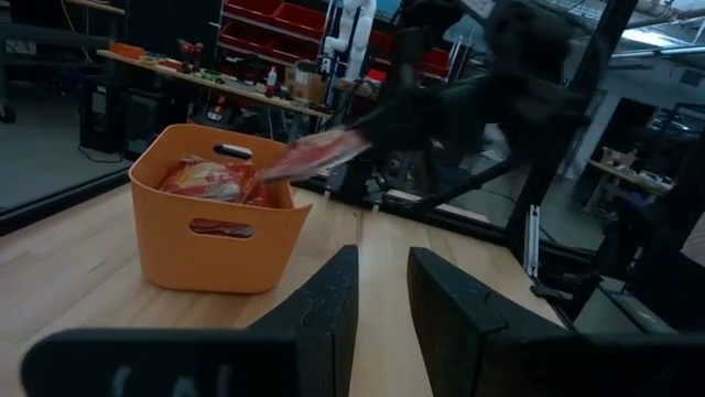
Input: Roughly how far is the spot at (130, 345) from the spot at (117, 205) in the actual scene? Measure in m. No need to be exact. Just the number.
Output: 0.57
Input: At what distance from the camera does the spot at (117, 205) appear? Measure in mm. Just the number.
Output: 504
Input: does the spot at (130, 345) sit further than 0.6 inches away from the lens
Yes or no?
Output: yes
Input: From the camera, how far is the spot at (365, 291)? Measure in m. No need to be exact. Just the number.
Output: 0.49
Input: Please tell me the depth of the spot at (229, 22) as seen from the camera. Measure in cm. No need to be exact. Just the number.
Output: 373
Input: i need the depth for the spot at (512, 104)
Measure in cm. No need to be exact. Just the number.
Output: 37
